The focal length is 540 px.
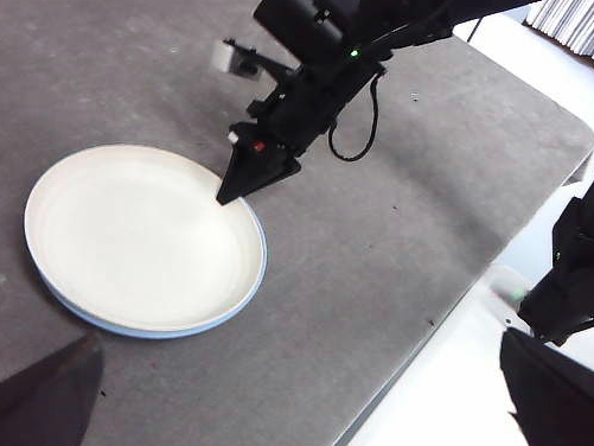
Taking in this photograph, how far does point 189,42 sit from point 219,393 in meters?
0.523

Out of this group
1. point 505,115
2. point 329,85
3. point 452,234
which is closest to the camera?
point 329,85

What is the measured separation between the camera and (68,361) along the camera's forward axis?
108mm

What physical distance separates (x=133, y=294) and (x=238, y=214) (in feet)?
0.460

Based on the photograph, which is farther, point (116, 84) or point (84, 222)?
point (116, 84)

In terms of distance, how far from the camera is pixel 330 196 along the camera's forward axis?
642mm

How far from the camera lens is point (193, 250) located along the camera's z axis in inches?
20.48

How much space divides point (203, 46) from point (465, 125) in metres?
0.415

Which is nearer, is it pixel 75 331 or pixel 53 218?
pixel 75 331

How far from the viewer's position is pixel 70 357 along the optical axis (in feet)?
0.358

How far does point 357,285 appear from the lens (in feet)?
1.845

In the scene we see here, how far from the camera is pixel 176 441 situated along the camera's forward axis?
0.411m

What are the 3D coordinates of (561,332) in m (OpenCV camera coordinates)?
(0.275, 0.114, 0.560)

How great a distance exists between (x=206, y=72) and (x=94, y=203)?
296 millimetres

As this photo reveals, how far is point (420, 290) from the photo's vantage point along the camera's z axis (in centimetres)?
58.4

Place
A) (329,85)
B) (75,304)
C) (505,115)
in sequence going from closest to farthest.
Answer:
(75,304)
(329,85)
(505,115)

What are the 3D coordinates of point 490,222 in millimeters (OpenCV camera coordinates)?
(251, -1, 697)

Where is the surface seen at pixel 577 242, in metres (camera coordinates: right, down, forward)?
(0.267, 0.019, 0.510)

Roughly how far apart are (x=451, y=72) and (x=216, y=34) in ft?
1.350

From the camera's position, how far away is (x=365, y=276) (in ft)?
1.881

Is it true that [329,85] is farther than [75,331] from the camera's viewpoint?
Yes

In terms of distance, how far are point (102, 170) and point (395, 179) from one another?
0.359 meters

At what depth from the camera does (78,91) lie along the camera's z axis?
636 millimetres
